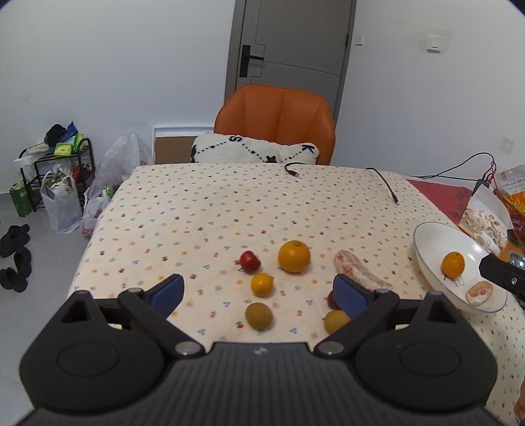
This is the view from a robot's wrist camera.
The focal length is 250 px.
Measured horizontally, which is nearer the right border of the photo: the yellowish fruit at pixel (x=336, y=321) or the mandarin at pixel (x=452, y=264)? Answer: The mandarin
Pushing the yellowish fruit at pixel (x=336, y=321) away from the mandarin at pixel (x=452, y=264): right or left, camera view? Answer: Left
